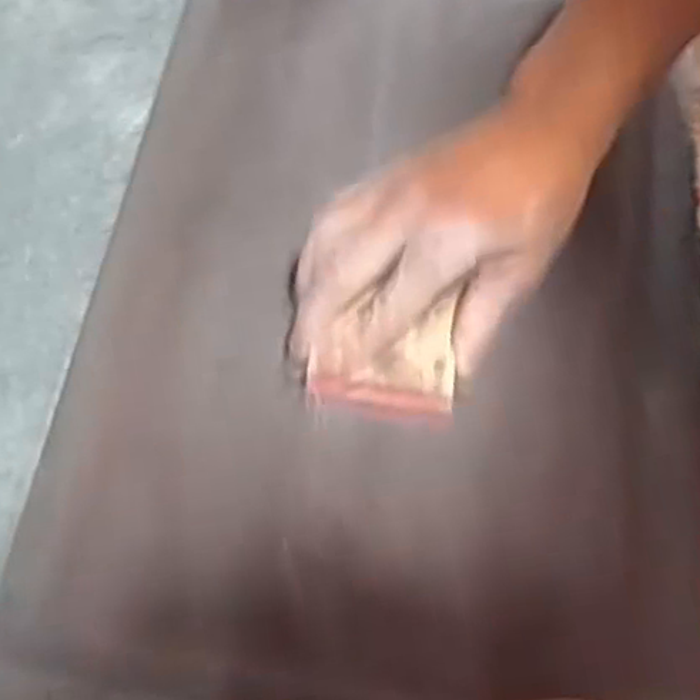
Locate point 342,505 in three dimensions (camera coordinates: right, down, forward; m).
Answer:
(-0.004, 0.079, 0.485)

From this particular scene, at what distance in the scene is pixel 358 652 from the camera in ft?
1.502

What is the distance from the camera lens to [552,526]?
0.485 meters

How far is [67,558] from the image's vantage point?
458 mm

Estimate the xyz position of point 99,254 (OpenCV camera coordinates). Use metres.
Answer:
(-0.147, -0.056, 0.544)

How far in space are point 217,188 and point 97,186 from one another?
0.239 ft

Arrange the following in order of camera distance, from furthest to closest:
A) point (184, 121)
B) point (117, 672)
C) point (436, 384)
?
point (184, 121), point (436, 384), point (117, 672)

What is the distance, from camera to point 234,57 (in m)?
0.610

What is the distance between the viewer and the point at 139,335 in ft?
1.711

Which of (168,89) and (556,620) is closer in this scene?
(556,620)

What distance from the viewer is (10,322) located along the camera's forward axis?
0.524 meters

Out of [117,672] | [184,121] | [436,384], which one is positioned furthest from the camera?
[184,121]

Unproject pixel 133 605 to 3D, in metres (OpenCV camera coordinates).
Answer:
(-0.106, 0.124, 0.455)

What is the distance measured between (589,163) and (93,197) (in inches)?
11.15

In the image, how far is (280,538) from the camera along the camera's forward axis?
0.477 meters

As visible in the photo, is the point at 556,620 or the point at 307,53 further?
the point at 307,53

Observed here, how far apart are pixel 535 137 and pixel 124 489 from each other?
10.46 inches

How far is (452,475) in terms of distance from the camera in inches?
19.33

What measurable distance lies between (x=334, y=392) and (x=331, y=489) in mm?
49

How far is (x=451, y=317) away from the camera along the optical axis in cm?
49.4

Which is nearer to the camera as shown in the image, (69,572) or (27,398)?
(69,572)

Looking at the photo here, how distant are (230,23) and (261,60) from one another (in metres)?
0.036

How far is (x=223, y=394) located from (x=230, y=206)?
0.412 feet
